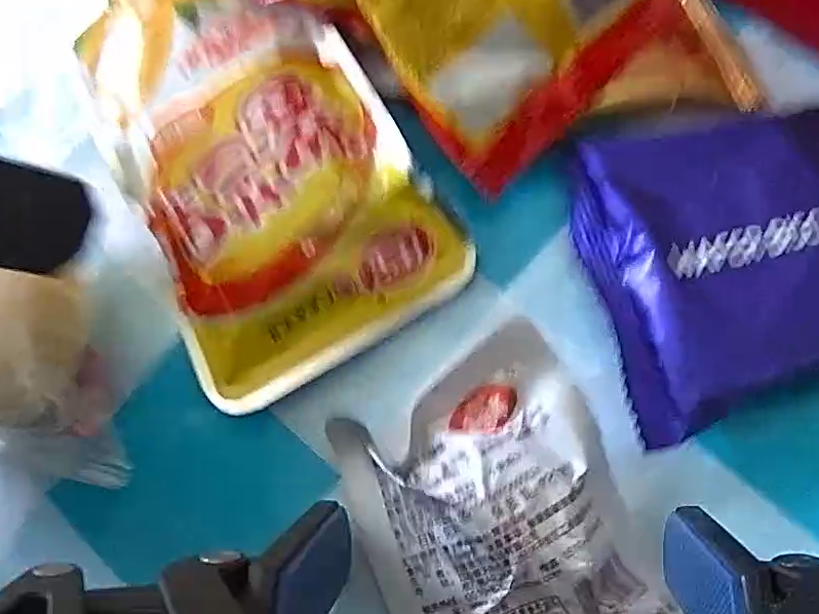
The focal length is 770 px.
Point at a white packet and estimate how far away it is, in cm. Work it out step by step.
Position in the image: (509, 524)
Edges: (387, 610), (619, 498)
Apparent size = √((619 − 387)² + (610 − 498)²) = 258 px
Real size ≈ 5.7 cm
Depth = focal length × real size / apparent size = 770 × 5.7 / 258 = 17.0 cm
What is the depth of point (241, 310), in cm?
16.8
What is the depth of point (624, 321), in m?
0.170
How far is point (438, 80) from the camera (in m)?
0.172
